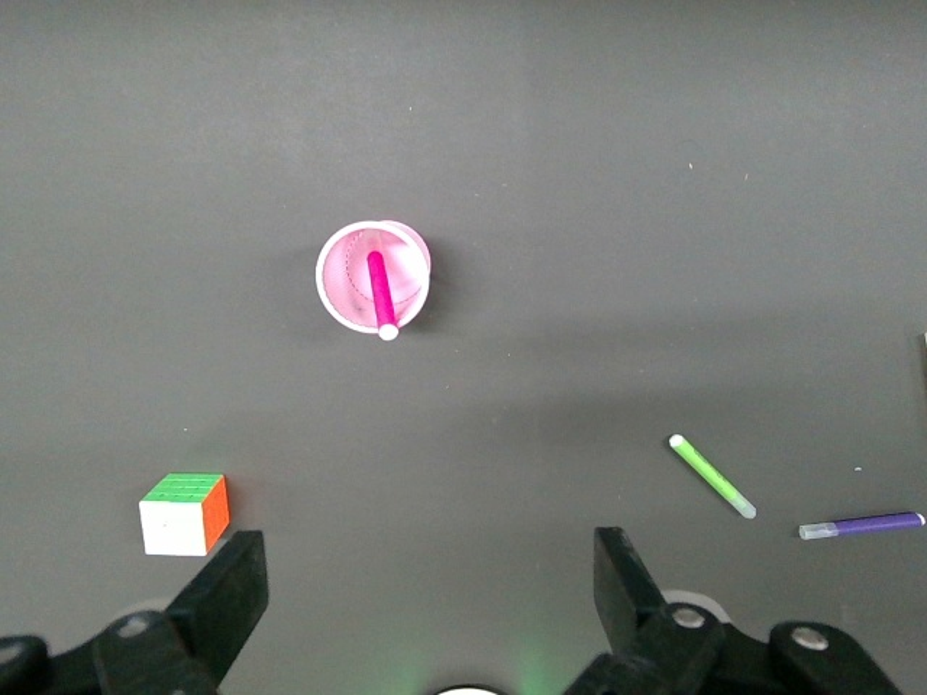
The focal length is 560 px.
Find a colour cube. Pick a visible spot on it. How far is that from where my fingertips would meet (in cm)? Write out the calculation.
Where the fingertips would meet: at (432, 565), depth ≈ 16.4 cm
Colour cube: at (186, 513), depth ≈ 54.5 cm
Ahead = object depth − fingertip depth = 54.5 − 16.4 = 38.1 cm
Right of the fingertips ≈ -26.5 cm
Down from the fingertips ≈ 9.4 cm
Straight-line distance = √(ahead² + right² + down²) = √(38.1² + (-26.5)² + 9.4²) = 47.4 cm
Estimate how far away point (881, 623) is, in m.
0.659
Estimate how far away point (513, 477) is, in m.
0.604
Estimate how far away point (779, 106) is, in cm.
50.9
